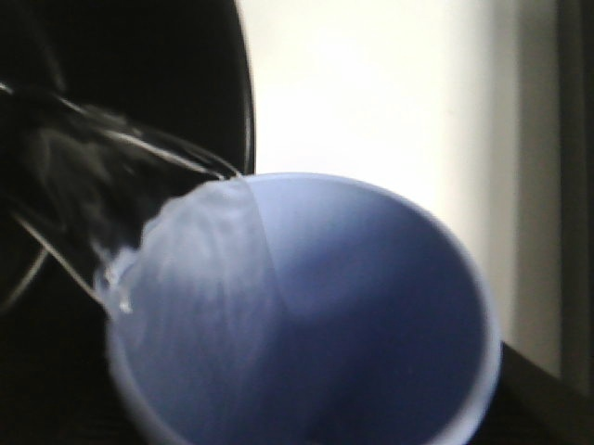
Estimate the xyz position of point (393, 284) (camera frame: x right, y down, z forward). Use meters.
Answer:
(0.025, 0.018, 0.114)

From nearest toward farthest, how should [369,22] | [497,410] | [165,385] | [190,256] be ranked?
[497,410] < [165,385] < [190,256] < [369,22]

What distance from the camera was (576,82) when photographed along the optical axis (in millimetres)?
297

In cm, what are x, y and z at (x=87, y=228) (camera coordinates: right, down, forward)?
(-7.1, 0.6, 15.7)

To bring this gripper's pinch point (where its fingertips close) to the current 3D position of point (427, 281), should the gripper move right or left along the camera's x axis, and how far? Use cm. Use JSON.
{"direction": "right", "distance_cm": 2.8}

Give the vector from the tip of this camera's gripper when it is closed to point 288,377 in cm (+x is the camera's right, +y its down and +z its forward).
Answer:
(-0.5, 1.6, 1.6)

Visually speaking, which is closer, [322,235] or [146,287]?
[146,287]

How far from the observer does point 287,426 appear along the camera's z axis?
123mm

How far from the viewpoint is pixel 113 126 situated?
0.597 ft

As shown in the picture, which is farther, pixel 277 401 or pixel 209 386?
pixel 277 401

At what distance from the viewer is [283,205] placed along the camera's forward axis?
0.12 meters

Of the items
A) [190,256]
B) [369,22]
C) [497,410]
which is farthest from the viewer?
[369,22]

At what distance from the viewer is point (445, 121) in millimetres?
358

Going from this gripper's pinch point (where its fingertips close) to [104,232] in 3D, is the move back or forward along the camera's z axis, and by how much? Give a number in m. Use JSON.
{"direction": "forward", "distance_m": 0.038}

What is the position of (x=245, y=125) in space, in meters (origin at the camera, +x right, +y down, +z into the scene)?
(-0.019, -0.034, 0.179)

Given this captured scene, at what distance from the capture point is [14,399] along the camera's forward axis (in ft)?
0.22

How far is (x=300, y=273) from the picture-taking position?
0.13m

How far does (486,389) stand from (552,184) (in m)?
0.30

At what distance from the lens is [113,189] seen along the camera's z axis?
158mm

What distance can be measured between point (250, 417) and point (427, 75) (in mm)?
338

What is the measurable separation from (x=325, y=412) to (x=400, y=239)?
0.05 m

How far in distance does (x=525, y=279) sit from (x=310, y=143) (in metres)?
0.19

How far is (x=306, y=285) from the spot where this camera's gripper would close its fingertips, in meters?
0.02

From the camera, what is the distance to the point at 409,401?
2.75 inches

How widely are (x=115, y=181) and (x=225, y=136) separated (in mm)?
46

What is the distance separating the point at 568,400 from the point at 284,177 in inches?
2.96
